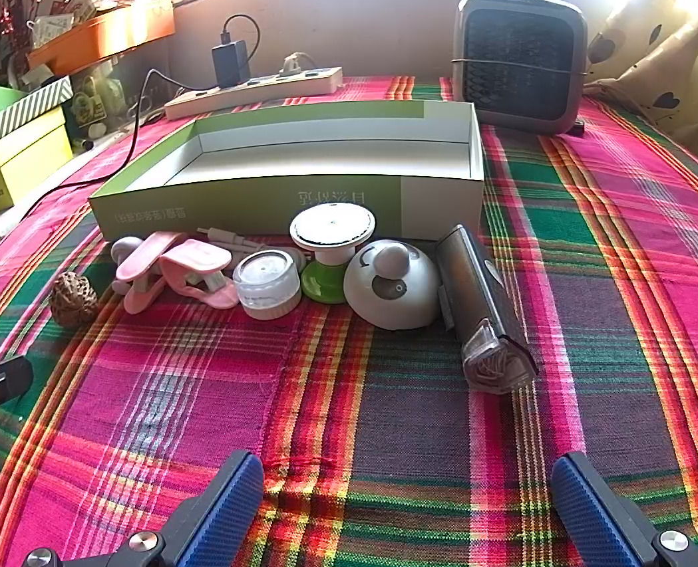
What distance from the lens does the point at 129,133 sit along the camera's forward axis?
1.782 ft

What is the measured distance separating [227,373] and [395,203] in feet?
0.353

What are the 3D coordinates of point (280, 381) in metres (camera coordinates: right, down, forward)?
(-0.025, 0.035, 0.143)

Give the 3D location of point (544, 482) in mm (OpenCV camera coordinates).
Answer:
(57, 58, 101)

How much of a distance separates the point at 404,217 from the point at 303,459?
0.404 feet

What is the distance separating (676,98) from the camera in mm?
419

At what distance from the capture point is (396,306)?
15.0cm

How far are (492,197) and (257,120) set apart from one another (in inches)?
8.15

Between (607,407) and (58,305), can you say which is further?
(58,305)

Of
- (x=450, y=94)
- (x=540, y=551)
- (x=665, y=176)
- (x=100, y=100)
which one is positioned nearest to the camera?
(x=540, y=551)

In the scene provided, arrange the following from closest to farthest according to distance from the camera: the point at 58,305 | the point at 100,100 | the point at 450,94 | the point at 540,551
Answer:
the point at 540,551
the point at 58,305
the point at 450,94
the point at 100,100

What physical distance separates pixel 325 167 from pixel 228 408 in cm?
19.3

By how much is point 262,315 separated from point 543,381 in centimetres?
11.3

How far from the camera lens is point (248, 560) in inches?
3.68

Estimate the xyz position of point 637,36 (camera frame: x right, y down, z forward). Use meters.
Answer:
(0.387, -0.384, 0.404)

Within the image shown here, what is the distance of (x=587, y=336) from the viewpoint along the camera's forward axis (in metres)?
0.143

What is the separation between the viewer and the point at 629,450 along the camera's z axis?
0.102 m

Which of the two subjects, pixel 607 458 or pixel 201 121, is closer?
pixel 607 458

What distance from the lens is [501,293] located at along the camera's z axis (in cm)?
13.7

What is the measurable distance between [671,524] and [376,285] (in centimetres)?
13.3

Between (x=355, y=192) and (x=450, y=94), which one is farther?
(x=450, y=94)

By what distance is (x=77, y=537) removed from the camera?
0.099 m

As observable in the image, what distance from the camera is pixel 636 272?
0.171 m
